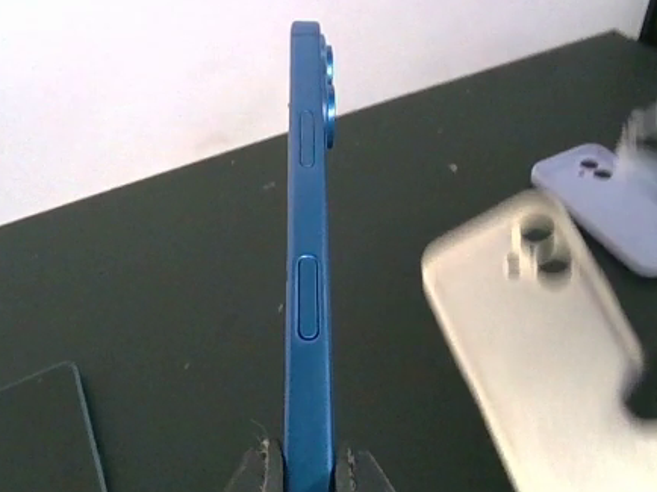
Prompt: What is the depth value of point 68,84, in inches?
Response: About 20.8 inches from the camera.

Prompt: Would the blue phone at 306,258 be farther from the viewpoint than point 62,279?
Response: Nope.

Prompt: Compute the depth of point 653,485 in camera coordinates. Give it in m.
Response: Looks like 0.250 metres.

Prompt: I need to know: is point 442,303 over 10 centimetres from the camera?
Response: Yep.

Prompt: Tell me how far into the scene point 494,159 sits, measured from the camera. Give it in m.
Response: About 0.584 metres from the camera.

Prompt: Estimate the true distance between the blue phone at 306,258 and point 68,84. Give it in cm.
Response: Close to 50.3 centimetres.

